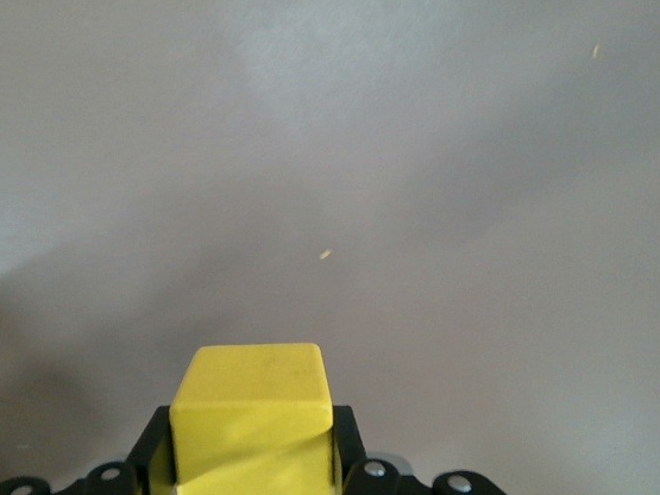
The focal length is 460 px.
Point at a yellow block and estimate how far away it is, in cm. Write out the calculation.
Pixel: (255, 443)
Opposite edges: (173, 451), (334, 436)
Size in the image = √((334 − 173)² + (451 − 436)²) = 162 px
True size ≈ 4.8 cm
Distance = focal length × true size / size in the image = 460 × 4.8 / 162 = 13.6 cm
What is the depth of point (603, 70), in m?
0.335
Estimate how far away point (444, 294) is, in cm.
37.7
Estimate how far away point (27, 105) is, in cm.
32.3
